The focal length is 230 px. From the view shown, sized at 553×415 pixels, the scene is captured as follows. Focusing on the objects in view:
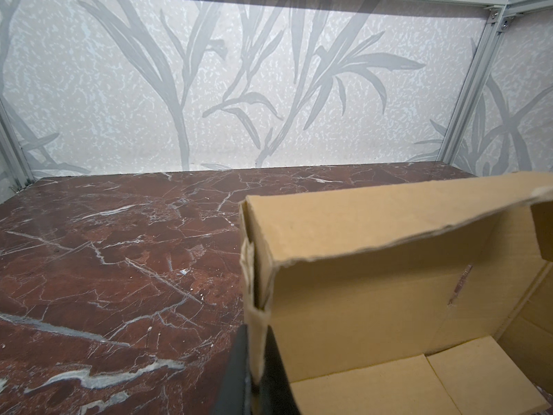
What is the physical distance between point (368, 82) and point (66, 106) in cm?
75.9

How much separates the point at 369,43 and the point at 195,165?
538 millimetres

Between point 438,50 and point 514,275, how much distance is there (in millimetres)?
713

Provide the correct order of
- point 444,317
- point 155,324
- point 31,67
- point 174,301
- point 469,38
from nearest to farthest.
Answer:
point 444,317, point 155,324, point 174,301, point 31,67, point 469,38

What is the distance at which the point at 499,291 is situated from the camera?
174 mm

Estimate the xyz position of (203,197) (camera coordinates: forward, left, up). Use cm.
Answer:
(47.8, 15.5, 2.0)

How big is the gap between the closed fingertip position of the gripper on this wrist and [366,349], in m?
0.122

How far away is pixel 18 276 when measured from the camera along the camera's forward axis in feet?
0.883

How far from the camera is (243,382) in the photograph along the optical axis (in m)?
0.065

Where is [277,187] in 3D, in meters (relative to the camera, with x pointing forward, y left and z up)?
(0.538, 0.000, 0.043)

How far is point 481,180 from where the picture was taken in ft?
0.408

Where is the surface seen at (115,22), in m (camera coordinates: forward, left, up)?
(0.465, 0.343, 0.366)

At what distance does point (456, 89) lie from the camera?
720mm

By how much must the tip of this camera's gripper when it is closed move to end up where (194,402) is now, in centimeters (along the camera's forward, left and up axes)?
(8.9, 5.8, -9.6)

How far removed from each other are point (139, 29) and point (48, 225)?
41.6 cm

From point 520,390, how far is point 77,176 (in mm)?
772

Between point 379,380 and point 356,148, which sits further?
point 356,148

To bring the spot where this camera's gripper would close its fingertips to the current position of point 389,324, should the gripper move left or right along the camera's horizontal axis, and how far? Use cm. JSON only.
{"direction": "right", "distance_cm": 8.6}

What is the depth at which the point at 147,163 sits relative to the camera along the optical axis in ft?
1.966

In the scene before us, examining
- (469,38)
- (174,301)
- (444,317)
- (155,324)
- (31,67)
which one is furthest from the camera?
(469,38)

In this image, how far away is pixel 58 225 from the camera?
36.5cm

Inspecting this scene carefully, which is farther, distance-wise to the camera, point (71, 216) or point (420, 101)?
point (420, 101)

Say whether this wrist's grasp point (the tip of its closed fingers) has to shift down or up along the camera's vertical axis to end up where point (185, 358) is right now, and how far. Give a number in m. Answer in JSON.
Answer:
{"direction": "down", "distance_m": 0.080}

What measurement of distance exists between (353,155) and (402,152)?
16.6 centimetres

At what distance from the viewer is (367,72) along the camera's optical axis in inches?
25.34

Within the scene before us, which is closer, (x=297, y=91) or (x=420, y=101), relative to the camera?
(x=297, y=91)

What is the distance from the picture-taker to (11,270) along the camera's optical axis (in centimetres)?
27.6
